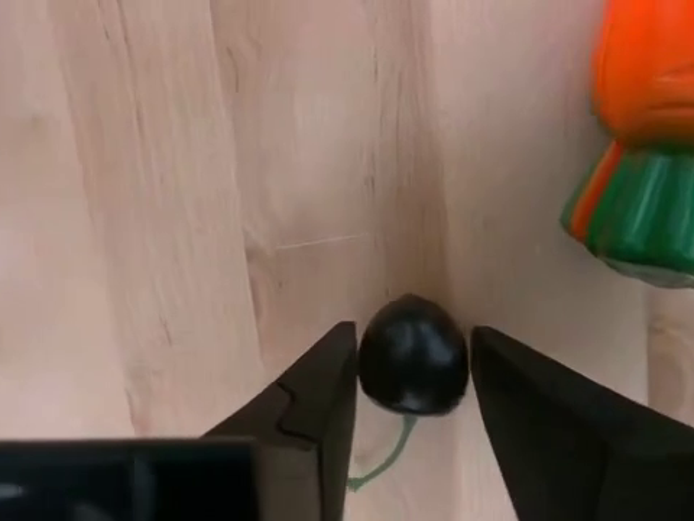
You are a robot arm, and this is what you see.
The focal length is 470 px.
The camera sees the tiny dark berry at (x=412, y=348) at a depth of ten centimetres.
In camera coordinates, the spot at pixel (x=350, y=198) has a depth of eleven centimetres.
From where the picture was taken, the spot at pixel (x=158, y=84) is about twelve centimetres away.
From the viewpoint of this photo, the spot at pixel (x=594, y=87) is eight centimetres away.
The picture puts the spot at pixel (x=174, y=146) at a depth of twelve centimetres.
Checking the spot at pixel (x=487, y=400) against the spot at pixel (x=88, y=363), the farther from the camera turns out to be the spot at pixel (x=88, y=363).
